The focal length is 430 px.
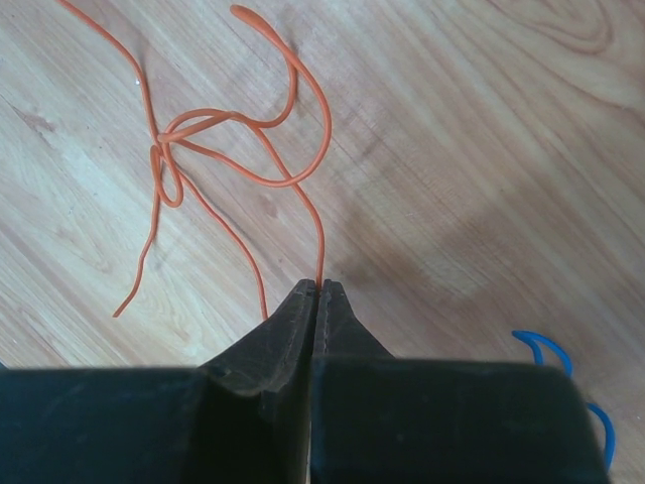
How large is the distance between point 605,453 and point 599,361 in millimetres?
38

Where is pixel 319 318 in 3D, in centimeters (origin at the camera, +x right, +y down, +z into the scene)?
(-0.1, 1.9, 10.7)

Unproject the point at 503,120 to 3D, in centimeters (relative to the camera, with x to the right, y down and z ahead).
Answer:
(4.8, -3.2, 11.2)

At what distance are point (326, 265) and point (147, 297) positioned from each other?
0.099 metres

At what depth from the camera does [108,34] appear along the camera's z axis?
149 millimetres

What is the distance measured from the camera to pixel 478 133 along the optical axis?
116 millimetres

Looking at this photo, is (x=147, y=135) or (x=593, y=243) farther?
(x=147, y=135)

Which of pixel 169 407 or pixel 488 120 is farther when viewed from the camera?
pixel 488 120

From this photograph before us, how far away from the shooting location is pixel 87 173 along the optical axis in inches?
7.26

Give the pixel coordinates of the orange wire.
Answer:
(172, 134)

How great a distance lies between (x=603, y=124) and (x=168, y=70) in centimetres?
13.1

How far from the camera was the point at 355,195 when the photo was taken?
13.9 cm

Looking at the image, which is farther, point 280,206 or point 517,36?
point 280,206

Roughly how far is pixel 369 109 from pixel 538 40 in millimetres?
46

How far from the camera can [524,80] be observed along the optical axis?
0.106 m

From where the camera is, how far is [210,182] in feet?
0.523

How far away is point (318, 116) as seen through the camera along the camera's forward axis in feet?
0.433

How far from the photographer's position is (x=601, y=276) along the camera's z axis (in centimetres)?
11.9
